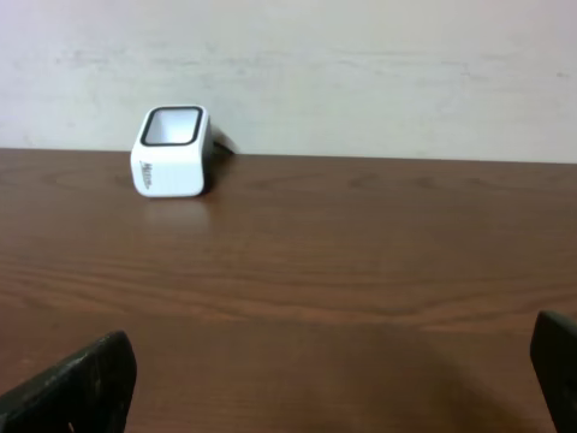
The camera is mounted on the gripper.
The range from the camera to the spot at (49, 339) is 12.8 inches.
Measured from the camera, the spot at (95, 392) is 3.1 inches away.
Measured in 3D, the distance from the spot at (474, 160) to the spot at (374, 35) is 9.3 inches.
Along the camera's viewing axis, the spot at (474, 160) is 22.3 inches out.
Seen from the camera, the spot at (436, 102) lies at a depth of 21.0 inches.
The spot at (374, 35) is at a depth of 19.9 inches.
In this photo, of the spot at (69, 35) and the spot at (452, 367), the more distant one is the spot at (69, 35).
